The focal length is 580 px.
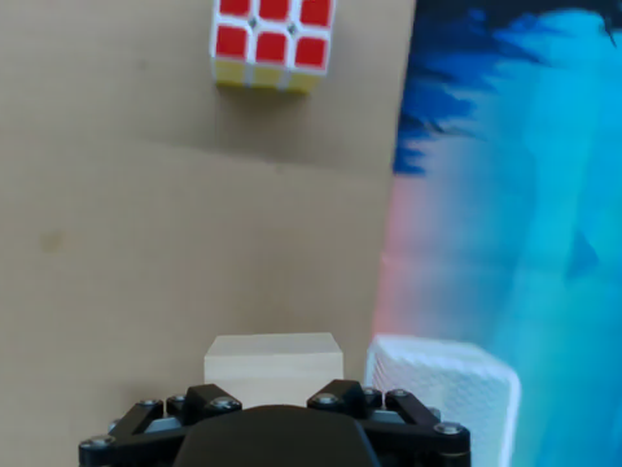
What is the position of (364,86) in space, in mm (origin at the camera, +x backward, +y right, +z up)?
(-338, 31, 84)

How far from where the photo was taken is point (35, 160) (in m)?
0.314

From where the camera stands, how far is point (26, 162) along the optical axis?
0.313 m

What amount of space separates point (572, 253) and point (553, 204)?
0.107 ft

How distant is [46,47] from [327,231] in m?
0.184

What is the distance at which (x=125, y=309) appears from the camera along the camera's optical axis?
32.6cm

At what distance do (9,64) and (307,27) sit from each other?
16.3 centimetres

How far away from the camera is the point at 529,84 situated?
35.5cm

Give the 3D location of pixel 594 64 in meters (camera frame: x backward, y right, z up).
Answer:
(-0.360, 0.168, 0.100)

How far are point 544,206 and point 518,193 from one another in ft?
0.060

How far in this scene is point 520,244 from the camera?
36.2 centimetres

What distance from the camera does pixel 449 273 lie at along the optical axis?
35.7 centimetres

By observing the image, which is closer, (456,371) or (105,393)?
(105,393)

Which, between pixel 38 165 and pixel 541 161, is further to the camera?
pixel 541 161

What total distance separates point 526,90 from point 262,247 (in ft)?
0.595

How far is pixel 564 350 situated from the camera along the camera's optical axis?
0.372 m

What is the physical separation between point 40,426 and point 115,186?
143 millimetres

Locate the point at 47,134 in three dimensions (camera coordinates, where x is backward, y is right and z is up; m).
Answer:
(-0.314, -0.144, 0.054)

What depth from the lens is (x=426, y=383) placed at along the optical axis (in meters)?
0.356

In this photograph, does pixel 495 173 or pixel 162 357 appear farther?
pixel 495 173

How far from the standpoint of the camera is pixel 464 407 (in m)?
0.362
